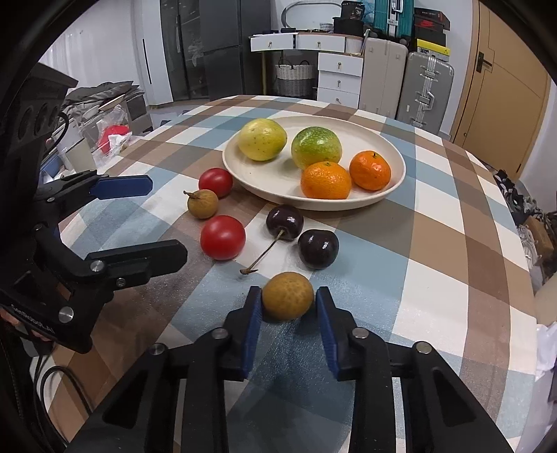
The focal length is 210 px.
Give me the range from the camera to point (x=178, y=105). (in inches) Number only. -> 94.8
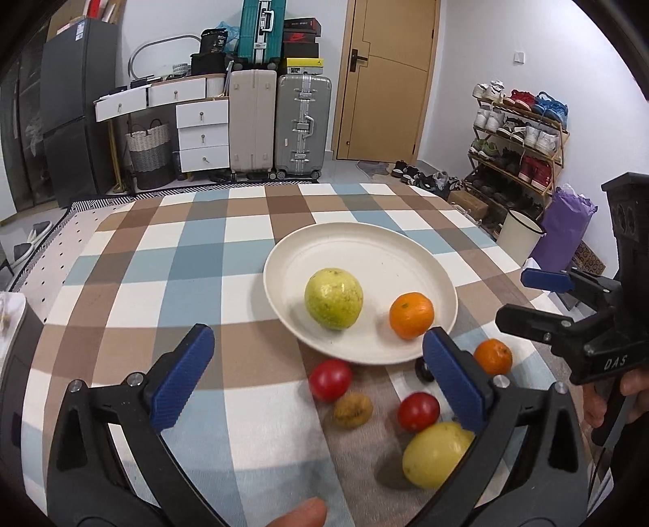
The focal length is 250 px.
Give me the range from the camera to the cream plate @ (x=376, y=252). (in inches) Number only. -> 14.1
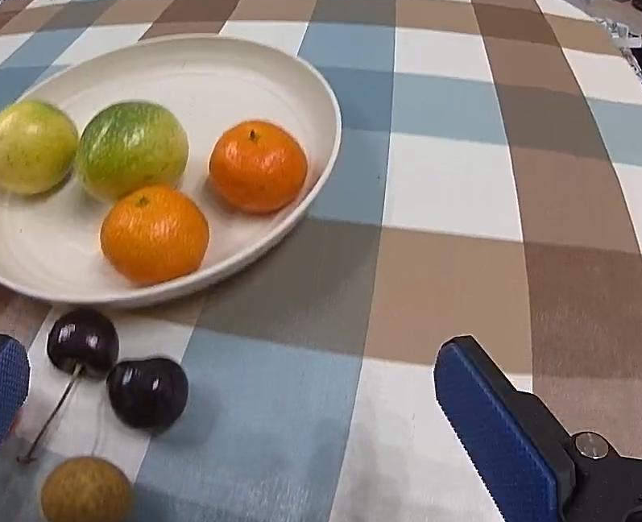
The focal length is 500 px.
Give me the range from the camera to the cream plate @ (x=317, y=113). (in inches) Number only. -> 10.7
